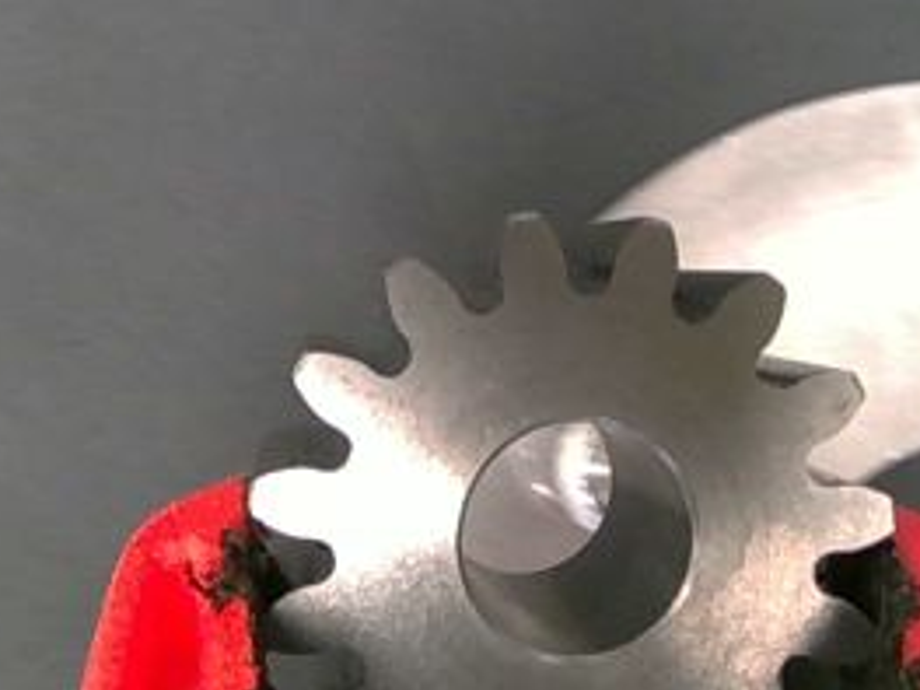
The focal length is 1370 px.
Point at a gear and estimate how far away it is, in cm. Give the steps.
Pixel: (498, 667)
Endpoints: (284, 597), (818, 483)
Apparent size = sqrt((818 - 284)^2 + (597 - 483)^2) = 546 px
True size ≈ 3.4 cm
Distance = focal length * true size / apparent size = 1370 * 3.4 / 546 = 8.5 cm
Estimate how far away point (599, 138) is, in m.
0.17
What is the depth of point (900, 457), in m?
0.16
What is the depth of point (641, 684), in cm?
8.4
